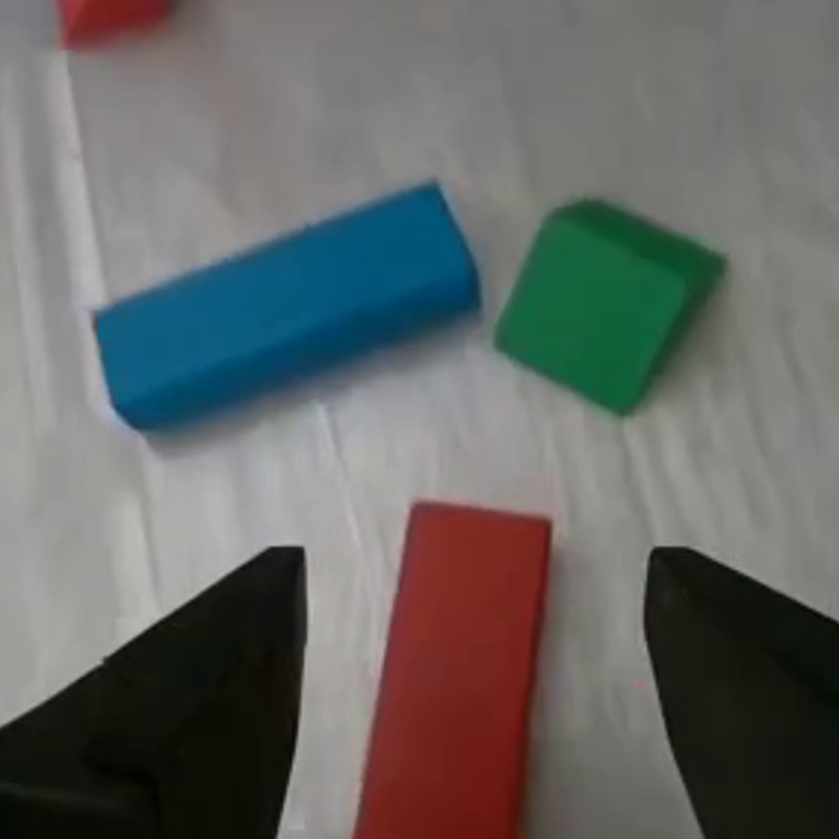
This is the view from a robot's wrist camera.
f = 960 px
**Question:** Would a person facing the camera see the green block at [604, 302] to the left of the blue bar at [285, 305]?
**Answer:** yes

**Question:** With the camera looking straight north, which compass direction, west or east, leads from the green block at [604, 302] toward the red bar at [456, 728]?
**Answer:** west

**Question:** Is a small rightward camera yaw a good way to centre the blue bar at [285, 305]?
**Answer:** no

